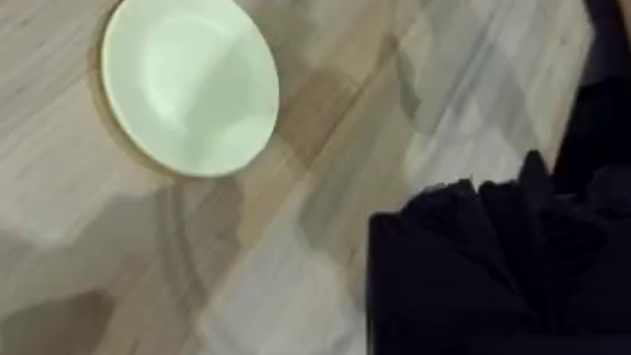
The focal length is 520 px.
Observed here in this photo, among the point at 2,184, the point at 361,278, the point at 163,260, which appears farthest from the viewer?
the point at 361,278

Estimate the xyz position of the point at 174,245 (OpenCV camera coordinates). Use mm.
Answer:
(-77, 37, 297)

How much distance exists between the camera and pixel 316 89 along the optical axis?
38.7 centimetres

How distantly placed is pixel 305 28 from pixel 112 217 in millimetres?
196

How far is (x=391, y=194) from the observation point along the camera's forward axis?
17.24 inches

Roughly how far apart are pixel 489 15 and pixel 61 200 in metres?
0.517

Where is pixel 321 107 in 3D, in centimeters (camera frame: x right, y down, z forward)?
(0.5, -5.3, 38.9)

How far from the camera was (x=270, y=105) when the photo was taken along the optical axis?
344mm

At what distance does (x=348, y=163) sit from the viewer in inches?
15.88

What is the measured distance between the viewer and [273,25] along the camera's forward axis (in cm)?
36.5

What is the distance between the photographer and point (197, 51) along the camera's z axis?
0.316m

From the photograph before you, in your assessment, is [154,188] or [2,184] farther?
[154,188]

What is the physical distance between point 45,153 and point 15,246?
1.74 inches

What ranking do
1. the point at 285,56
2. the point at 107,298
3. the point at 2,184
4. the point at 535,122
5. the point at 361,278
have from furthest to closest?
the point at 535,122
the point at 361,278
the point at 285,56
the point at 107,298
the point at 2,184

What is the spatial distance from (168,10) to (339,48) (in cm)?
14.8

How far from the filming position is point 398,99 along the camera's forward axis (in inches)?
18.05

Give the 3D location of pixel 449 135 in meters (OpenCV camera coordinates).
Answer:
(0.133, -0.041, 0.511)

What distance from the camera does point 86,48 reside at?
0.276 metres

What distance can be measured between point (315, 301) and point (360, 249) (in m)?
0.058

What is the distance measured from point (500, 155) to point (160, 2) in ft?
1.388

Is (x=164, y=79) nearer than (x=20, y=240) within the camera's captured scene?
No

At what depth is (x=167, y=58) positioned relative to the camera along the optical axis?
30.2 cm
